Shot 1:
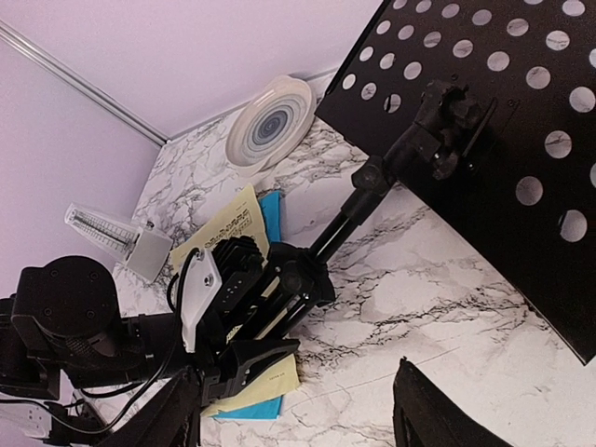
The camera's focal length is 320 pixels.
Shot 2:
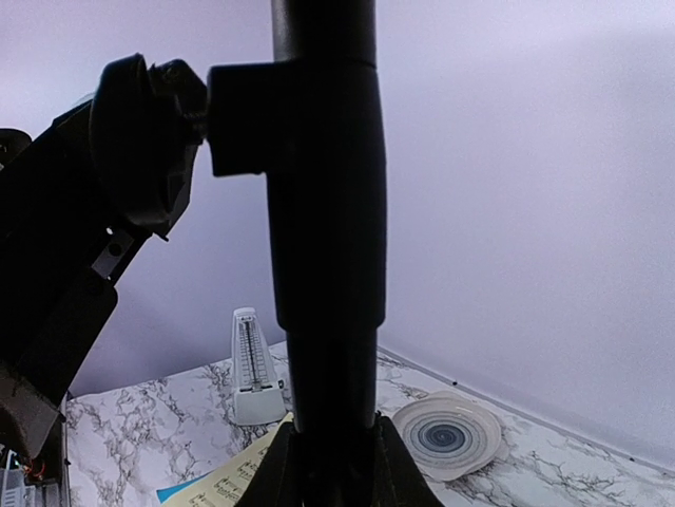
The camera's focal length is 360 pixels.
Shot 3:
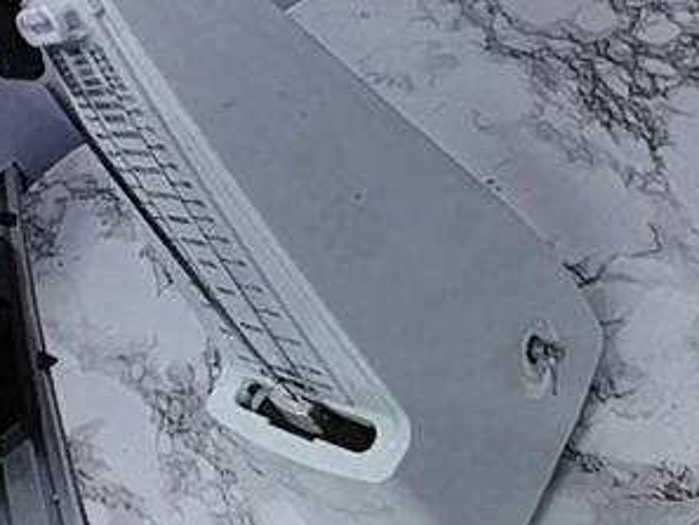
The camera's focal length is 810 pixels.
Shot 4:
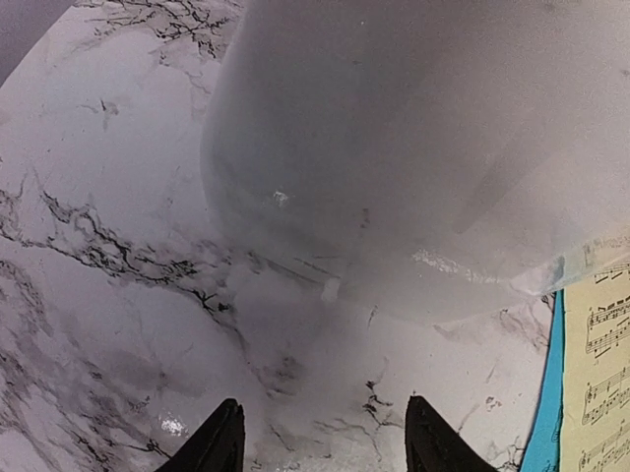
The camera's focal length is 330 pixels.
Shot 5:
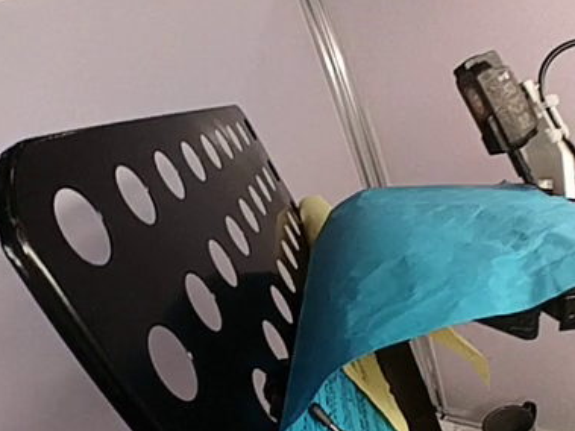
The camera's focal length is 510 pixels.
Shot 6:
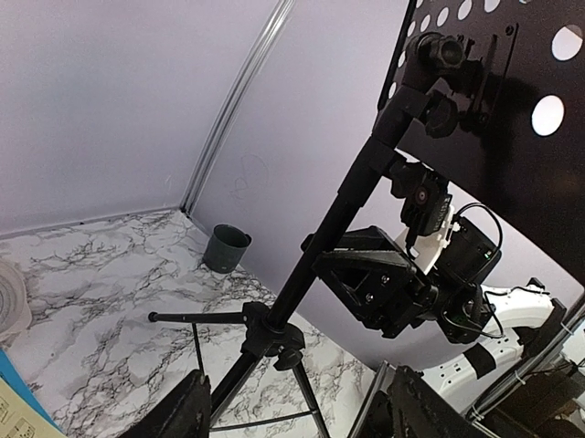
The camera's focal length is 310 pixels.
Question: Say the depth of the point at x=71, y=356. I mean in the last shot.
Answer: around 346 mm

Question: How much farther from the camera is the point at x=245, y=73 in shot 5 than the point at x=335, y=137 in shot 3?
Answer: 598 mm

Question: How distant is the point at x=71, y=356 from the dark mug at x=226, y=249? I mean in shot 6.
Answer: around 401 mm

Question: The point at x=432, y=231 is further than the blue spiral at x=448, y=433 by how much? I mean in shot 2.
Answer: around 182 mm

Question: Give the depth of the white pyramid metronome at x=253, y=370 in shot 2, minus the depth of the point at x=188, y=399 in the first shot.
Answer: 505 mm

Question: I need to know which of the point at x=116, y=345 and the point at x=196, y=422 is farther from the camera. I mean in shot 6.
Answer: the point at x=116, y=345

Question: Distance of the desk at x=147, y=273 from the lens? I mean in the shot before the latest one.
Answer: around 144 mm

